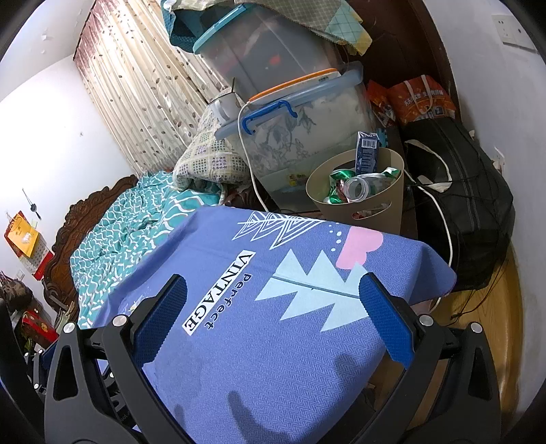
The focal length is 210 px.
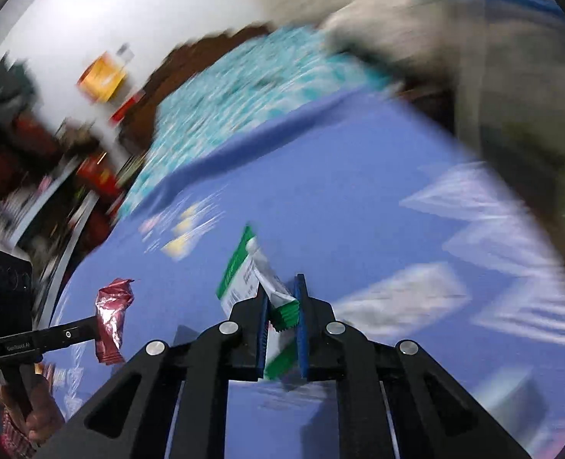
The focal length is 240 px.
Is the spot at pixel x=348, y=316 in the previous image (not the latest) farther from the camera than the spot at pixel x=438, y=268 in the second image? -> Yep.
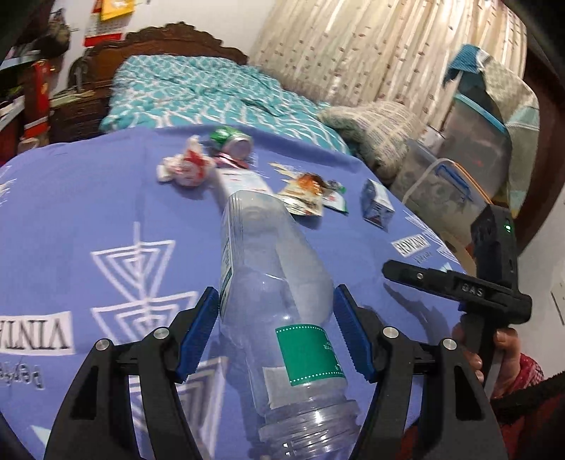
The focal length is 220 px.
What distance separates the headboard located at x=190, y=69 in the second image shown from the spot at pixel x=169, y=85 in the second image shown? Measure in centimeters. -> 22.8 cm.
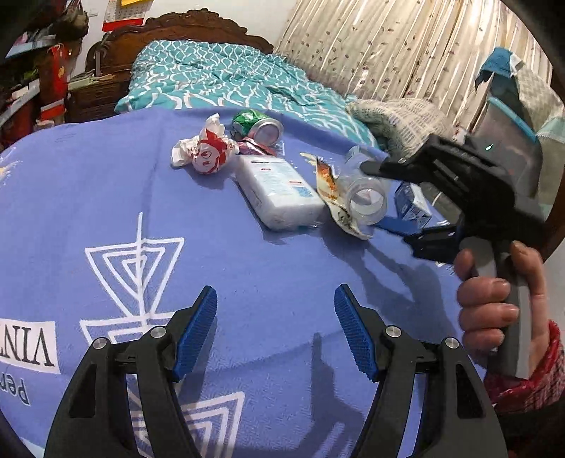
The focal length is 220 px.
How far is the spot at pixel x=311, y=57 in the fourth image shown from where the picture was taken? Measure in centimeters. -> 147.9 cm.
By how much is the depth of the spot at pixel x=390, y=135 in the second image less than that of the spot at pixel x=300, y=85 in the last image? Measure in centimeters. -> 108.1 cm.
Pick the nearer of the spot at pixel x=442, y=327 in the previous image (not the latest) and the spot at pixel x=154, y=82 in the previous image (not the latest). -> The spot at pixel x=442, y=327 in the previous image (not the latest).
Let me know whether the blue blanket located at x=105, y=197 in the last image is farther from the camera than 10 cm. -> Yep.
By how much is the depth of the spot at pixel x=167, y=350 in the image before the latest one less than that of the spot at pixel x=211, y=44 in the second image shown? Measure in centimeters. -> 149.8 cm.
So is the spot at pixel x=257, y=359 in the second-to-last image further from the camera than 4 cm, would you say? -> Yep.
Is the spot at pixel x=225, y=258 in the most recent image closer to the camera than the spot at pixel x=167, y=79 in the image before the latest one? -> Yep.
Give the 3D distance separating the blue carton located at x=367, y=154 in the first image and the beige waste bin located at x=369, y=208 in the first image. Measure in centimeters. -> 14.7 cm.
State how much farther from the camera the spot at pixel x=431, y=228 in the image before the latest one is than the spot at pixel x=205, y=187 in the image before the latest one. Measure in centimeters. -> 39.9 cm.
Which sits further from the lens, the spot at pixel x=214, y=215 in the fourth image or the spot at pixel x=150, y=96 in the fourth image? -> The spot at pixel x=150, y=96 in the fourth image.
